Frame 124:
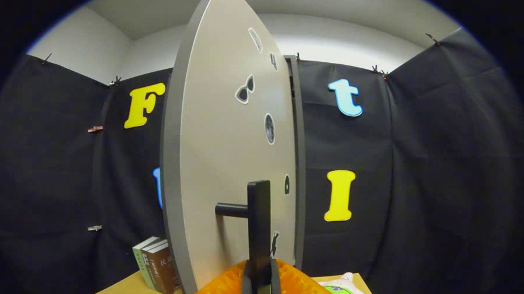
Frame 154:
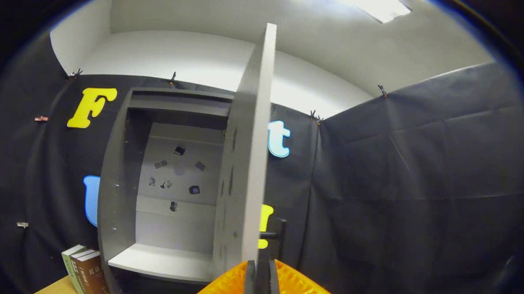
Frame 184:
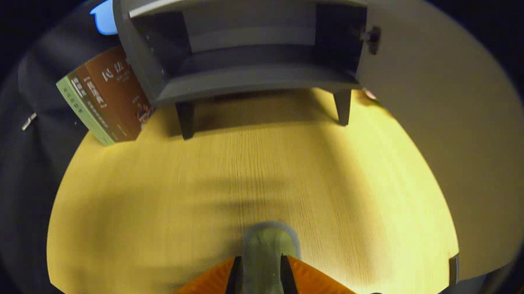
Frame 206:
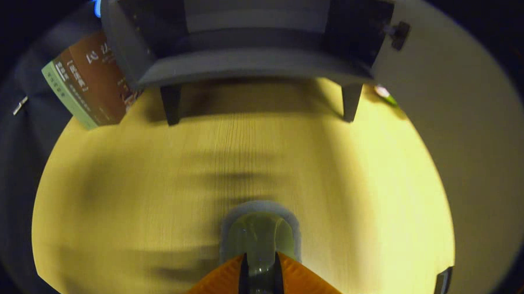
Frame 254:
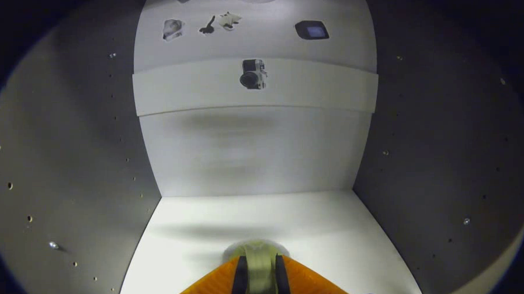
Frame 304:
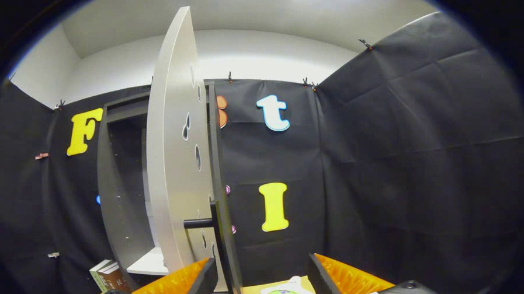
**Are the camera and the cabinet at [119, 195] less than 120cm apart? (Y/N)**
Y.

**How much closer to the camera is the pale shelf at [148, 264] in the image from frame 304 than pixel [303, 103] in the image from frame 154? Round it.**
111cm.

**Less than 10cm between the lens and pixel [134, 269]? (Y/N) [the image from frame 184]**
N.

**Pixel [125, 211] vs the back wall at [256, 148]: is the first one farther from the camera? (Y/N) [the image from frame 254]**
N.

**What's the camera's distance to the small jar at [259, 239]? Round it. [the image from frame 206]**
13cm.

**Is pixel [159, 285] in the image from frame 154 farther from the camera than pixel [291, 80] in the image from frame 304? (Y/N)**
N.

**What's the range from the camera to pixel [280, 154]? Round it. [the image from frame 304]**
113cm.

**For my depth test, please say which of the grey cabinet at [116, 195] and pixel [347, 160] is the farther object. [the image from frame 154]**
Pixel [347, 160].

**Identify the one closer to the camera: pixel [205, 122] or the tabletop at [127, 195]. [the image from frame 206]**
The tabletop at [127, 195].

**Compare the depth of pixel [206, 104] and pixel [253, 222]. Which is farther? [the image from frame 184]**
Pixel [206, 104].

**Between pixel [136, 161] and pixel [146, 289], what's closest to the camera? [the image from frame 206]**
Pixel [146, 289].

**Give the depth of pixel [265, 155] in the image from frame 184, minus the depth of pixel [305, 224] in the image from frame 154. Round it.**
-77cm.

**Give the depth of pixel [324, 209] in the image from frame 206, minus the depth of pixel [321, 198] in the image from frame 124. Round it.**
-69cm.

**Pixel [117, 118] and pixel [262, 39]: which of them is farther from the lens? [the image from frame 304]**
Pixel [262, 39].

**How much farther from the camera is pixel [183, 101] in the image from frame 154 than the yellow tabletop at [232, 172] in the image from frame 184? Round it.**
24cm.

